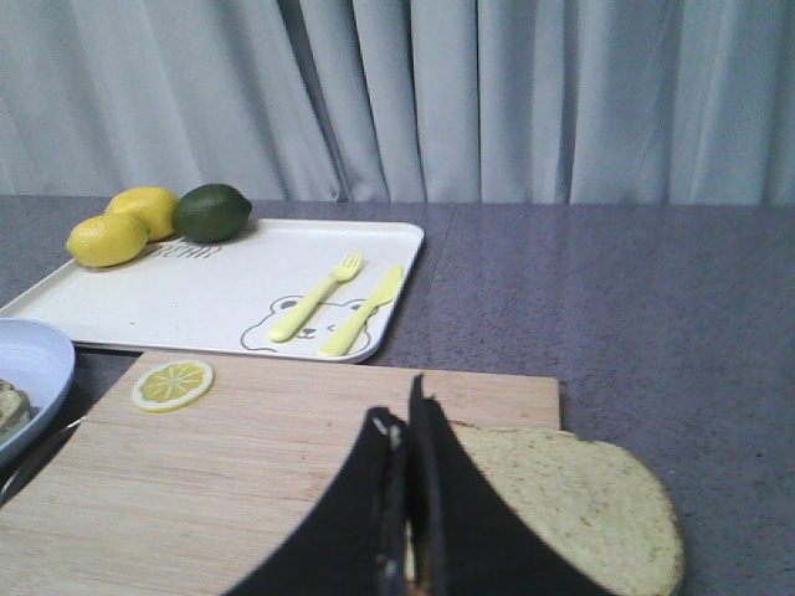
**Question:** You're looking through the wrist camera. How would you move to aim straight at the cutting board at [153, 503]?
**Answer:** 14.7 centimetres to the left, then 17.9 centimetres down.

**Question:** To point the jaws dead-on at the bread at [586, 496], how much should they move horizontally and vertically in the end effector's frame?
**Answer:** 9.8 centimetres to the right, then 14.9 centimetres down.

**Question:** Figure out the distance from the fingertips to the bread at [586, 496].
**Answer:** Approximately 24.7 centimetres.

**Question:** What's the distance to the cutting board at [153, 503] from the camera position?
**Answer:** Approximately 36.5 centimetres.

